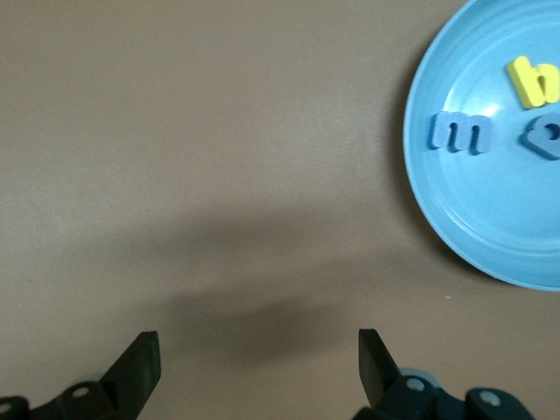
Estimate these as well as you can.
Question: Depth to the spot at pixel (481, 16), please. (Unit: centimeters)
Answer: roughly 20.6 centimeters

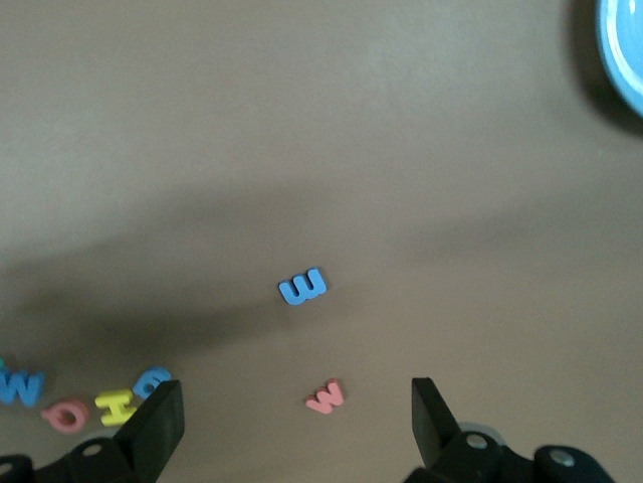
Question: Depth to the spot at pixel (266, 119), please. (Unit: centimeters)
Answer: roughly 30.5 centimeters

